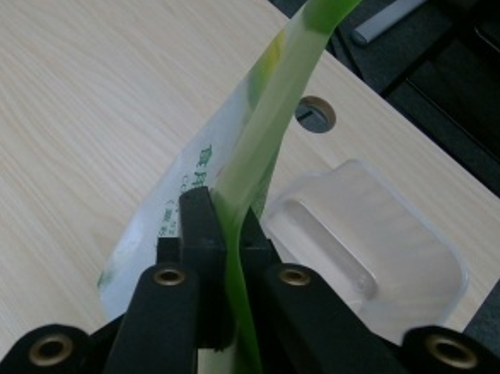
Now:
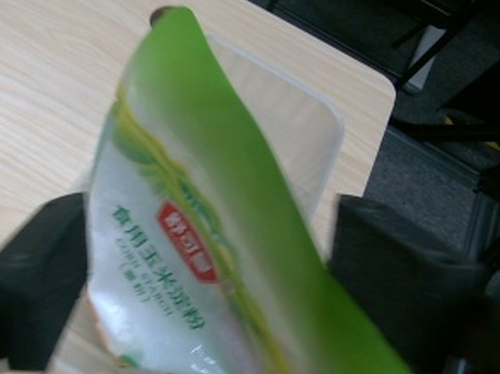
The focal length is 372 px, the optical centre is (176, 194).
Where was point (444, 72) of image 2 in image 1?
out of view
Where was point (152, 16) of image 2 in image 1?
[298, 103]
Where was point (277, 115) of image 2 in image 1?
[398, 241]
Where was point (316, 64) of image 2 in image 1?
[446, 186]
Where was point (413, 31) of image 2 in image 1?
out of view
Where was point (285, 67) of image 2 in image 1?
[413, 182]
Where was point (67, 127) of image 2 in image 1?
hidden
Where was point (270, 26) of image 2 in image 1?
[408, 137]
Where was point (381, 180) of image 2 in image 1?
hidden
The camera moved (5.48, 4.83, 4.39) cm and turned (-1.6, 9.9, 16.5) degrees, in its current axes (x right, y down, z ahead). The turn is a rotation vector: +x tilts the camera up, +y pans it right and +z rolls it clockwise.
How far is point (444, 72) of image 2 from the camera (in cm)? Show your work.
Same point in image 1: out of view, so can't triangulate
Estimated depth: about 133.3 cm
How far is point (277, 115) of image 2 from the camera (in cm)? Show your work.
Same point in image 1: (398, 241)
Lens distortion: small
With the camera's turn undone = (398, 241) rotated by (1.6, -9.9, -16.5) degrees = (321, 176)
Parallax in y = 176 - 115 = 61 px
Pixels from centre = 176 - 194 = -18 px
Depth = (focal length * move down - pixels from centre * move ahead) / parallax = (372 * 4.83 - (-18) * 4.39) / 61 = (1796.76 - (-79.02)) / 61 = 1875.78 / 61 = 30.8 cm
